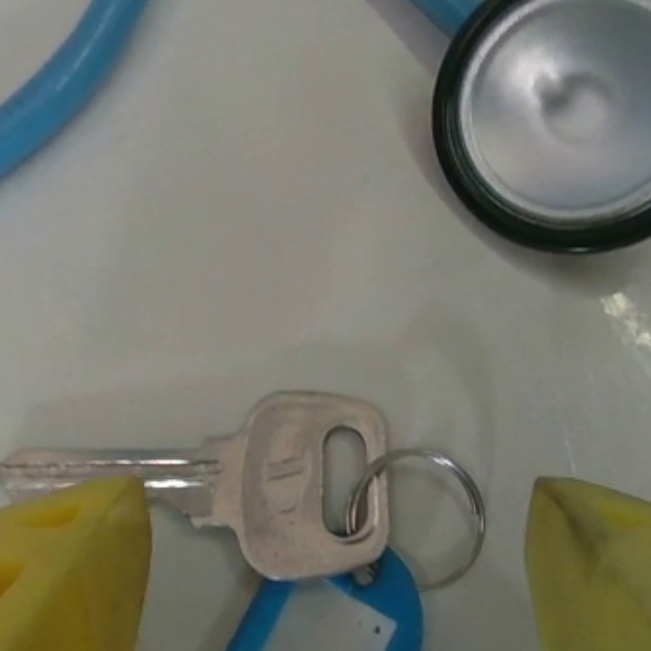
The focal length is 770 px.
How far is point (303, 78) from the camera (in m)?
0.138
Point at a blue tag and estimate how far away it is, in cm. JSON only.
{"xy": [316, 640], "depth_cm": 9.6}
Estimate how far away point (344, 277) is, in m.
0.120
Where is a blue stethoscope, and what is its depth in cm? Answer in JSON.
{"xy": [589, 110], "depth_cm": 11.8}
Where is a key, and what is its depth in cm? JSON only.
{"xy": [250, 480], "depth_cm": 10.3}
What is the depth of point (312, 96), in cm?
13.6
